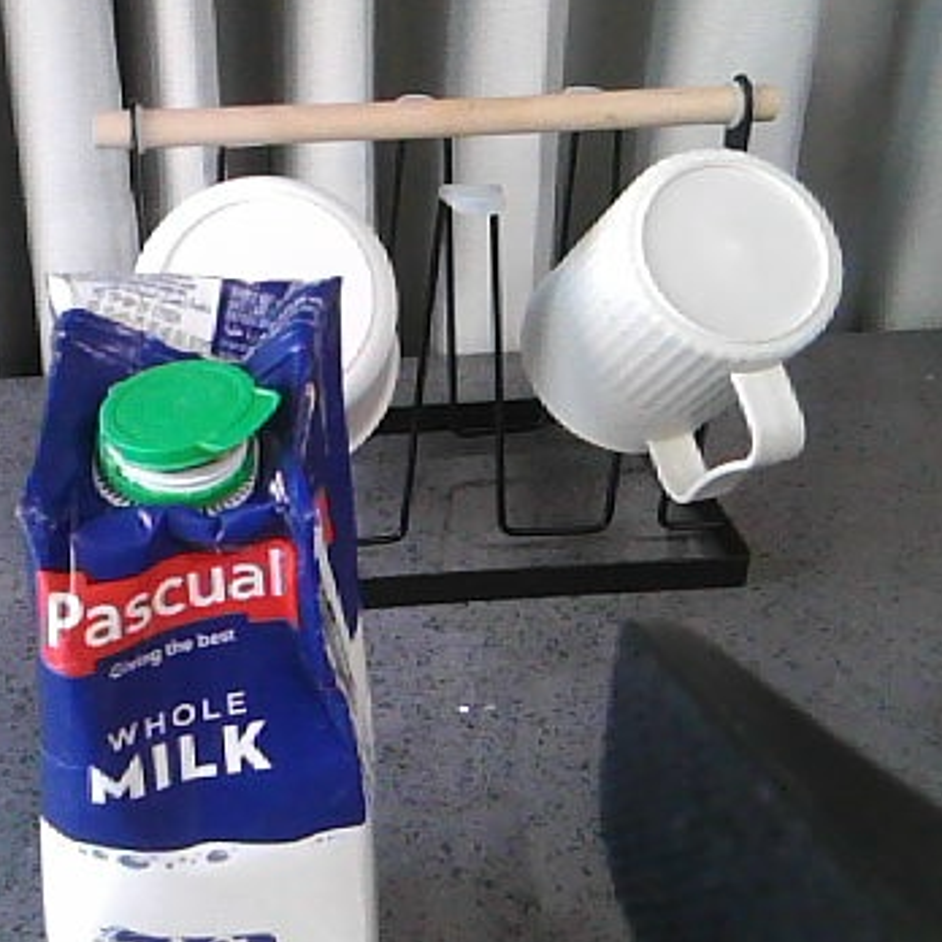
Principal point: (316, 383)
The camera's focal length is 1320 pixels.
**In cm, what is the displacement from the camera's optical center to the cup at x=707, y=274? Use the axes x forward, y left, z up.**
(42.2, -12.4, 3.5)

